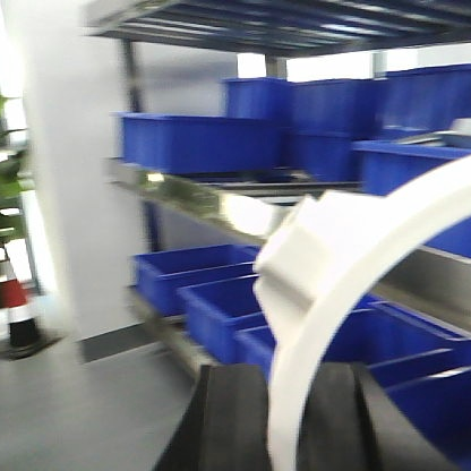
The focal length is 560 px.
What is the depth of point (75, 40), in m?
2.12
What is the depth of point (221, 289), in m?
1.97
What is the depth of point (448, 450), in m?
1.33
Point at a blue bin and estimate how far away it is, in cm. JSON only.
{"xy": [171, 144], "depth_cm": 170.3}
